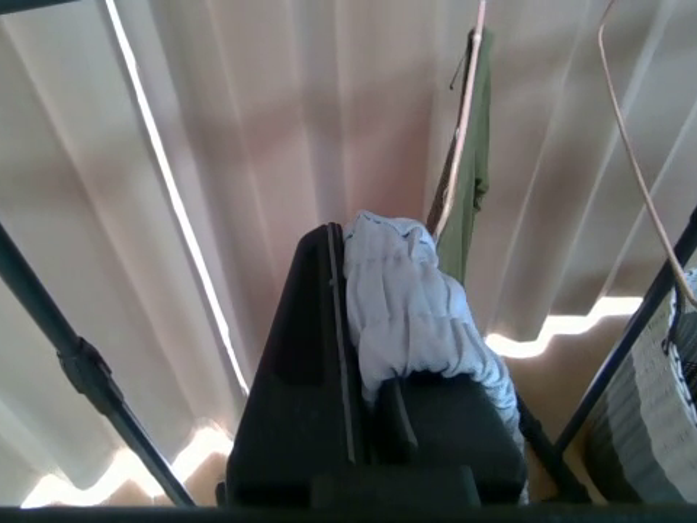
Question: How far is the spot at (156, 315) to the spot at (334, 57) in meters? A rough figure will do.
Answer: 0.51 m.

Question: Can you measure the spot at (501, 302) to the spot at (183, 468) in meters? A rough figure will do.
Answer: 0.83 m.

Question: Can you tell how far the spot at (259, 314) is from the camera in meters? A rough figure will do.
Answer: 0.85 m.

Question: From where the camera stands, is the spot at (501, 302) or the spot at (54, 48) closer?
Answer: The spot at (54, 48).

